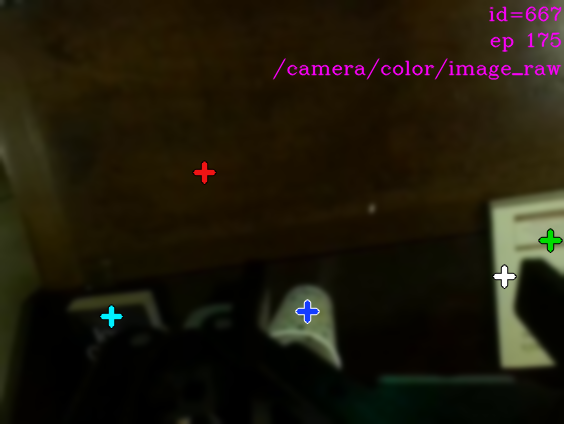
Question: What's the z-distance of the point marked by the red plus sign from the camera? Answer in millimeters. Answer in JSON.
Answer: {"estimate_mm": 524}

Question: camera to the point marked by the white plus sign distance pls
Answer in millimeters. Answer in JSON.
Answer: {"estimate_mm": 481}

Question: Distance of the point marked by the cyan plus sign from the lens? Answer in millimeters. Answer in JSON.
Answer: {"estimate_mm": 575}

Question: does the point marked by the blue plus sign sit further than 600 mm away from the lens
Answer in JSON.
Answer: {"estimate": false}

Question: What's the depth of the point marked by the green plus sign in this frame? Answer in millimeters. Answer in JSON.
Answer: {"estimate_mm": 460}

